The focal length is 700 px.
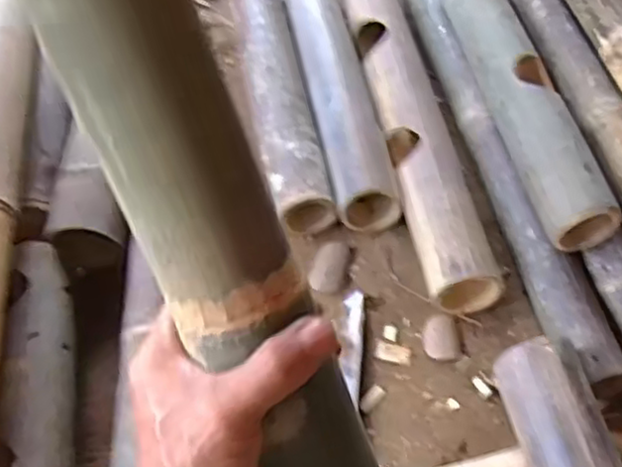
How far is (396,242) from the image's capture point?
866 millimetres

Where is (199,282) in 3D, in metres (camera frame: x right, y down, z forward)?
(-0.046, 0.021, 0.308)

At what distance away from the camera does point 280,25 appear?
3.431 feet

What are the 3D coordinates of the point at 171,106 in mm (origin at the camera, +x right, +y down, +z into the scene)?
(-52, -49, 288)

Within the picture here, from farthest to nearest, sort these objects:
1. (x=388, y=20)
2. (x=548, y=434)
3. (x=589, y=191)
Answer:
(x=388, y=20) → (x=589, y=191) → (x=548, y=434)

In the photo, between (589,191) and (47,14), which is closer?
(47,14)

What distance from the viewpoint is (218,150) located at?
299mm

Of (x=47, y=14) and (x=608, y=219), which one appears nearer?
(x=47, y=14)

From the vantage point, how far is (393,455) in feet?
2.39

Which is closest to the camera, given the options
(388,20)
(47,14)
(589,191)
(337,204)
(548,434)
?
(47,14)

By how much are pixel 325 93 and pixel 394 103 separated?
0.314ft

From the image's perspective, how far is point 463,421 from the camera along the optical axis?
731mm

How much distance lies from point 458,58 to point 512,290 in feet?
1.09

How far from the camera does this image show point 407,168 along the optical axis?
840 millimetres

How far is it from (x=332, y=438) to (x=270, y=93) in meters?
0.68

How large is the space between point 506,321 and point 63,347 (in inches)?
19.48

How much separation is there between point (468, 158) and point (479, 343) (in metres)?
0.26

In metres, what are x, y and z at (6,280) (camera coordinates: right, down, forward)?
(-0.314, 0.051, 0.796)

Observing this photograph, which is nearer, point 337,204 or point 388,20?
point 337,204

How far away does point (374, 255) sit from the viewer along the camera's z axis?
864mm

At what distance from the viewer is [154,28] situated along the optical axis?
0.28m

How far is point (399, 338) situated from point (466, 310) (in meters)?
0.09

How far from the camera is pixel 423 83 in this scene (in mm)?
911
